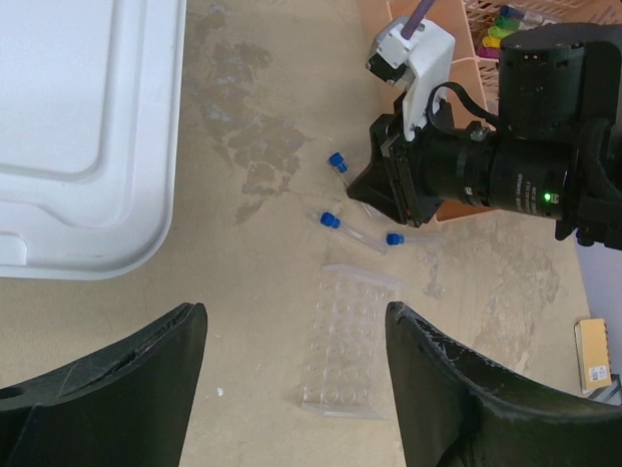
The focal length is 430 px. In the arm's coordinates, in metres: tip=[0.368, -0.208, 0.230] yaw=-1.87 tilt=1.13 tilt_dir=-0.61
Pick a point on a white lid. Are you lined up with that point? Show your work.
White lid: at (31, 112)
Going straight down, the gripper lands at: (150, 320)
Error right in the image ≈ -0.085 m
Error up in the image ≈ 0.076 m
Image right, in the arm's axes = (cos(yaw), sin(yaw)) = (cos(-1.87), sin(-1.87)) = (-0.295, -0.956)
Image up, in the arm's axes = (-sin(yaw), cos(yaw)) = (0.956, -0.295)
Move = error right × image right + error up × image up = -0.085 × (-0.295, -0.956) + 0.076 × (0.956, -0.295) = (0.098, 0.059) m
New position = tip + move = (0.368, -0.208) + (0.098, 0.059) = (0.466, -0.149) m
Length of the move = √(0.098² + 0.059²) = 0.114 m
Lined up (within 0.02 m)? 0.114 ≥ 0.02, so no
